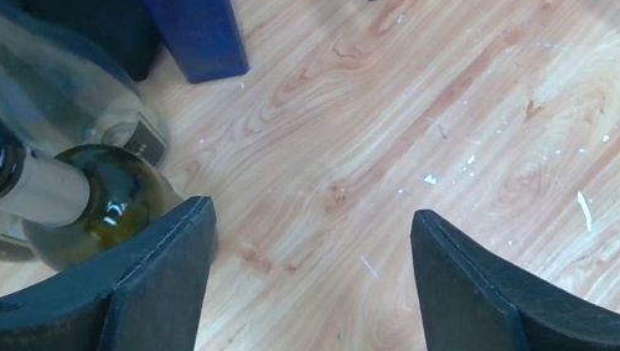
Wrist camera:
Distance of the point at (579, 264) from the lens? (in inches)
18.0 in, roughly.
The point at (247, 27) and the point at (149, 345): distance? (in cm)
roughly 45.3 cm
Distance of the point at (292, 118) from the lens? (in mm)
Looks like 491 mm.
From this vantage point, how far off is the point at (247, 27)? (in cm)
Approximately 51.3 cm.
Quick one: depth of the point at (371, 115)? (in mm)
About 490 mm from the camera.
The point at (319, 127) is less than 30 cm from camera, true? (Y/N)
N.
